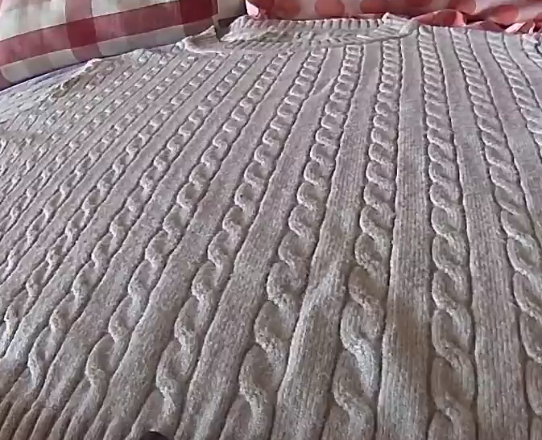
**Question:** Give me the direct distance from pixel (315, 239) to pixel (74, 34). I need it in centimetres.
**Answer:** 44.8cm

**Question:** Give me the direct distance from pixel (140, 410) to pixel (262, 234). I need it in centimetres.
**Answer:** 8.0cm

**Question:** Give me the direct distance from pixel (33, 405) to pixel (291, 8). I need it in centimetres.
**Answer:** 43.4cm

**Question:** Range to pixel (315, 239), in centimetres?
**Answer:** 17.4cm

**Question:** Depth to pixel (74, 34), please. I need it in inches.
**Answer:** 19.2in

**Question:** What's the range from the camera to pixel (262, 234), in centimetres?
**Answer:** 18.1cm

